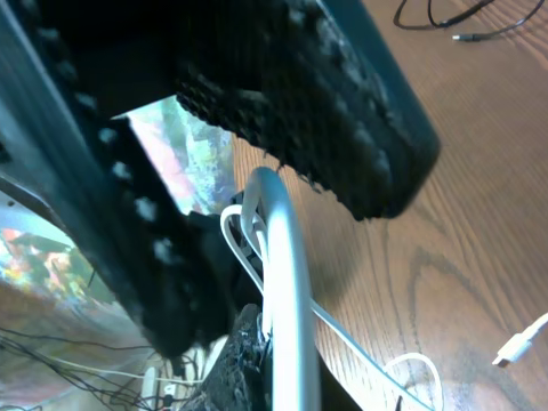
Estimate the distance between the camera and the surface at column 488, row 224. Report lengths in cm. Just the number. 37.6
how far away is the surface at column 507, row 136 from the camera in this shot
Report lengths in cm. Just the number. 41.3
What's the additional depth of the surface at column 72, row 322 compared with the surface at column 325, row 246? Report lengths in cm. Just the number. 100.9
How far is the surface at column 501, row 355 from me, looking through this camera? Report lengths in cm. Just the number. 31.3
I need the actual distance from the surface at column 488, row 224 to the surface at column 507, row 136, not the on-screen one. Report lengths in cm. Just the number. 11.0
